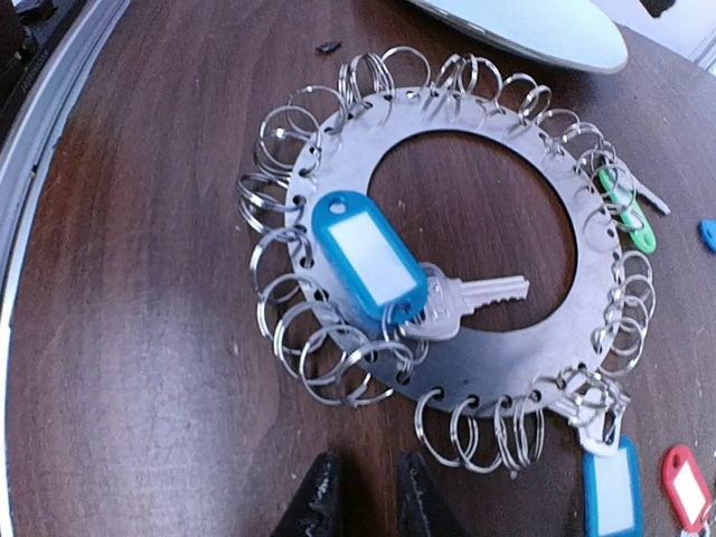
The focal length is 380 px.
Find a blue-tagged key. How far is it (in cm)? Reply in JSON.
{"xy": [378, 271], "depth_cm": 11.3}
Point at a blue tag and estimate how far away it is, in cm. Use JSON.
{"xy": [612, 481], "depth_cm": 9.8}
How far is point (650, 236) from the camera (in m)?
0.15
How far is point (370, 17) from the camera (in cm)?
18.5
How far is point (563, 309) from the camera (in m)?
0.12
